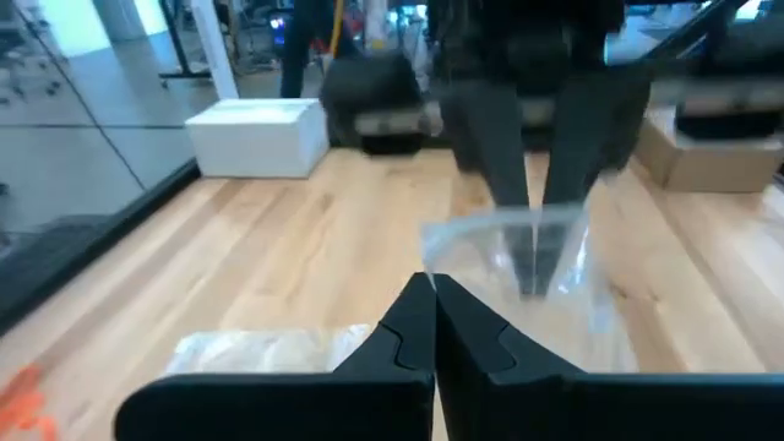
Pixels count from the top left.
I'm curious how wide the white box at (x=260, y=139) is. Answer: 113 mm.
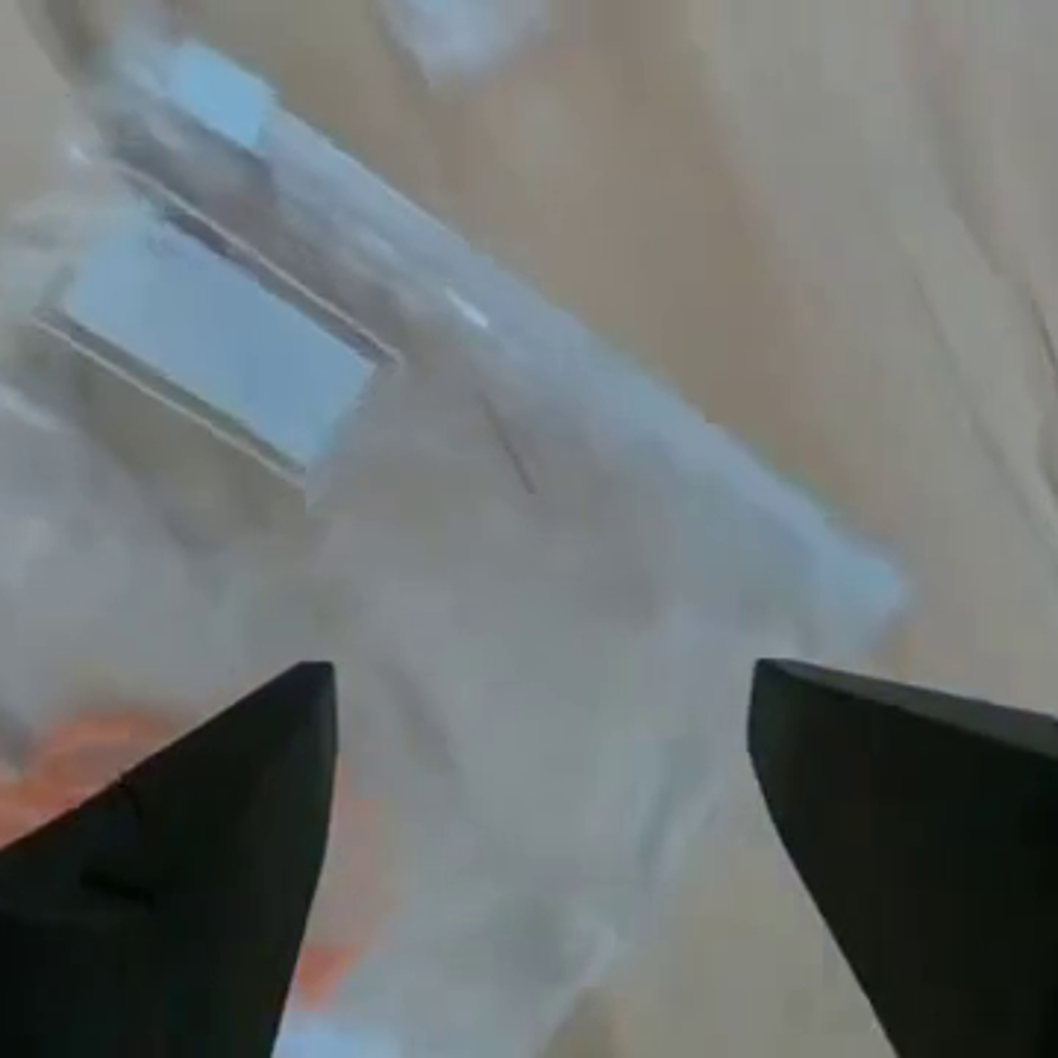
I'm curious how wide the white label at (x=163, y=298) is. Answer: 22 mm.
